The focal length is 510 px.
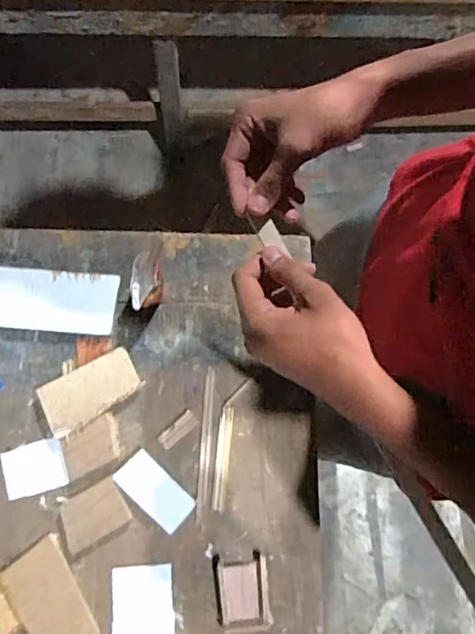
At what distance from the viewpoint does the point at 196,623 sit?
628mm

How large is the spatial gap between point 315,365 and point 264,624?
0.372 meters

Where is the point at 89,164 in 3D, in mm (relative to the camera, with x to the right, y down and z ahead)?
(-474, -497, 1544)

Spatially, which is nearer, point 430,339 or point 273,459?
point 430,339

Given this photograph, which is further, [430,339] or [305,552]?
[305,552]

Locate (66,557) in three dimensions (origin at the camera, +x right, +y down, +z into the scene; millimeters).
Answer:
(-196, 261, 620)

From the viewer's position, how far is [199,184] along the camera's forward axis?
144.9cm

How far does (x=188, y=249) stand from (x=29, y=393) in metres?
0.265

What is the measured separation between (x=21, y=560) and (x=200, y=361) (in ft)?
0.972

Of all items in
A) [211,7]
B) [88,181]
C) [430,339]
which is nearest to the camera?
[430,339]

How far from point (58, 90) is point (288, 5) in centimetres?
94.8

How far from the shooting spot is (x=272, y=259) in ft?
1.335

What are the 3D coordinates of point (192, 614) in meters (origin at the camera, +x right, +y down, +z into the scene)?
(-0.053, 0.318, 0.629)

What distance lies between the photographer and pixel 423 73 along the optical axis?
0.367 meters

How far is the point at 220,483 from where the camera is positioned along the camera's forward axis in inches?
25.22

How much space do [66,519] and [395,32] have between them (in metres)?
1.010

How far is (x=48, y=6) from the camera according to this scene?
849mm

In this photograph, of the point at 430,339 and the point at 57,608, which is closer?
the point at 430,339

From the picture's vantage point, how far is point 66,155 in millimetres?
1517

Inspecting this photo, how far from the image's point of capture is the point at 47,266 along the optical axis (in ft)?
2.121

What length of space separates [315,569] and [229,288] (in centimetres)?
34.0

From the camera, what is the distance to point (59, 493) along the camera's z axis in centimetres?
62.2

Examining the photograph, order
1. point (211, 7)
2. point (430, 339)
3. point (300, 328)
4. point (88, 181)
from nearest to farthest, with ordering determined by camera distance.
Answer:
point (300, 328) → point (430, 339) → point (211, 7) → point (88, 181)
